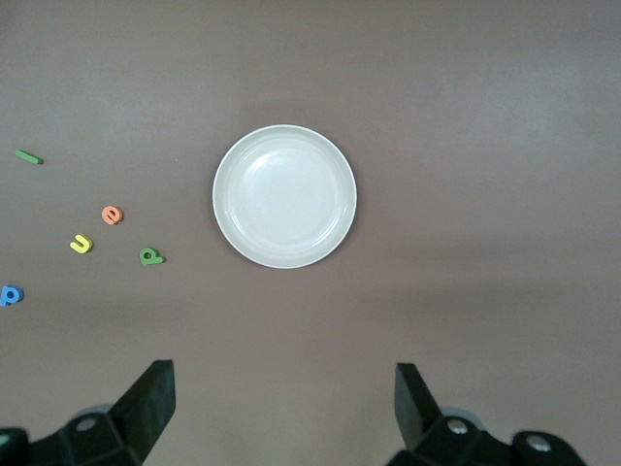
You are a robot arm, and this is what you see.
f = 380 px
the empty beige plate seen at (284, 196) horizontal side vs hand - Left
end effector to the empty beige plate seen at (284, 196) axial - 15.1 inches
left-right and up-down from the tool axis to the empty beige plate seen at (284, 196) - 1.0 inches to the left / 2.8 inches up
